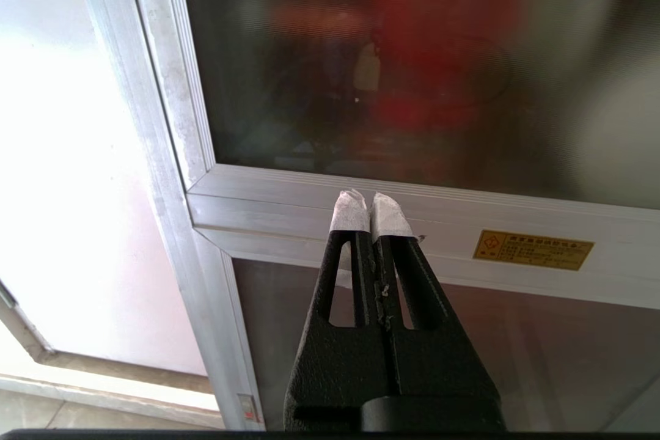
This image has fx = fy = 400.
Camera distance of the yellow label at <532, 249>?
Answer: 32.2 centimeters
